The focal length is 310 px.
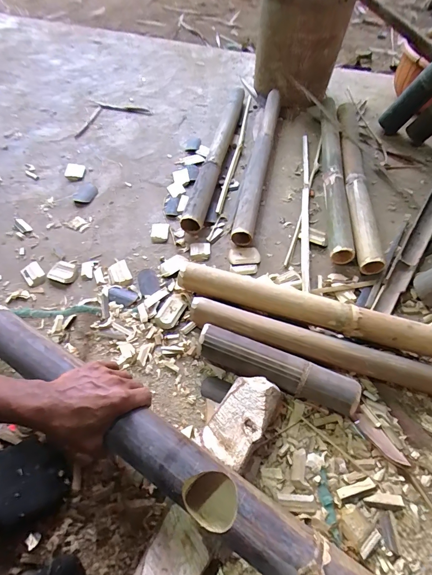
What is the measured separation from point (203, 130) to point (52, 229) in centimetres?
53.4

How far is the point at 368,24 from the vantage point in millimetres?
1955

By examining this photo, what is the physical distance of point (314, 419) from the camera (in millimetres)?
507

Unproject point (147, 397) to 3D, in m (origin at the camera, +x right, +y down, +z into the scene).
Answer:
(-0.094, 0.151, 0.432)

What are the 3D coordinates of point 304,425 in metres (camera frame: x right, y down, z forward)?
(0.142, 0.221, 0.502)

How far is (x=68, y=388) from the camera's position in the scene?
1.286 feet

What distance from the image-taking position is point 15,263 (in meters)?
0.675

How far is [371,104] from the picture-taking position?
106.0 centimetres

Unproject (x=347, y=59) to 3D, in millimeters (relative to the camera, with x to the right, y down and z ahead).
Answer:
(707, -1233, 1693)

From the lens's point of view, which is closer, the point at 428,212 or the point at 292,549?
the point at 292,549

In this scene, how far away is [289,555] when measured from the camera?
32.7 cm

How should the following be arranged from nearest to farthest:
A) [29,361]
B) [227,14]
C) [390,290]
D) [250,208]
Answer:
[29,361] < [390,290] < [250,208] < [227,14]

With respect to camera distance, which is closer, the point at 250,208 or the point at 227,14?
the point at 250,208

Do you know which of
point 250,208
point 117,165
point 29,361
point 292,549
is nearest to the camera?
point 292,549

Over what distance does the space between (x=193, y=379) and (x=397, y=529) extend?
14.06 inches

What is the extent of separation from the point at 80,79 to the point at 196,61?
43.0cm

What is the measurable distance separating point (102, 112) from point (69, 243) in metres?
0.534

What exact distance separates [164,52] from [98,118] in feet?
1.654

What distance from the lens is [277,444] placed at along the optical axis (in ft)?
1.581

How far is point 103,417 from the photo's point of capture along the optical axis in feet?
1.277

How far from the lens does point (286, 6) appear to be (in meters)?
0.852

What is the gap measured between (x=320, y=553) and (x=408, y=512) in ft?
0.684

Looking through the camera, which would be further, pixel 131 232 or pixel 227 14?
pixel 227 14
